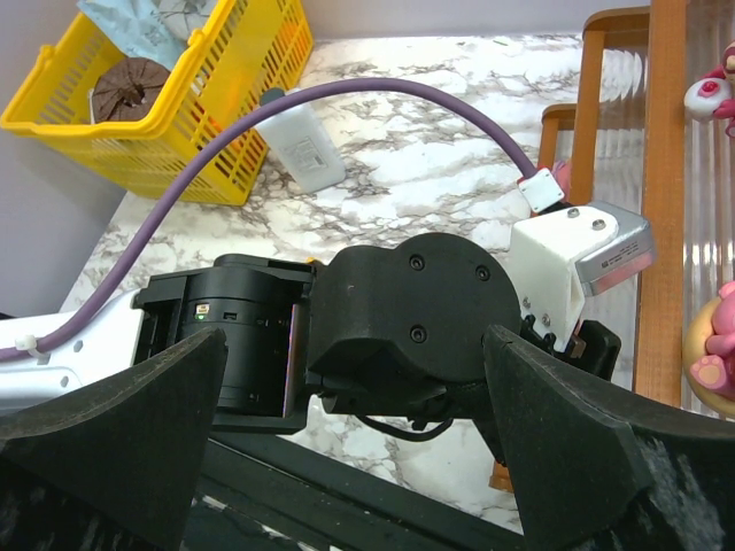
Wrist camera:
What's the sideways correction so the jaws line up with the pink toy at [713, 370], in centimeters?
15.7 cm right

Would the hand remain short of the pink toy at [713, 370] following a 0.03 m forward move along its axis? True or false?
False

